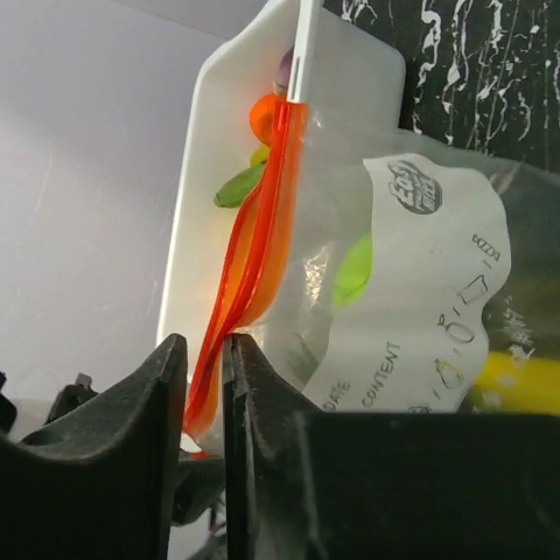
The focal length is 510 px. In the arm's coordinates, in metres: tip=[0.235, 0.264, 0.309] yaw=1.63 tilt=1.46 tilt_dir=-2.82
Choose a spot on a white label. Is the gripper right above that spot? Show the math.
White label: pixel (407, 349)
Spot straight below the gripper: (340, 359)
Gap right in the image ≈ 0.000 m
Gap up in the image ≈ 0.006 m
Image right, in the arm's axes = (cos(yaw), sin(yaw)) = (cos(1.63), sin(1.63)) = (-0.059, 0.998)
Image up, in the arm's axes = (-sin(yaw), cos(yaw)) = (-0.998, -0.059)
Move = gap right × image right + gap up × image up = 0.000 × (-0.059, 0.998) + 0.006 × (-0.998, -0.059) = (-0.006, 0.000) m
Target = tip + move = (0.235, 0.264) + (-0.006, 0.000) = (0.229, 0.264) m
Length of the move = √((-0.006)² + 0.000²) = 0.006 m
Lined up (within 0.02 m)? 0.006 < 0.02, so yes
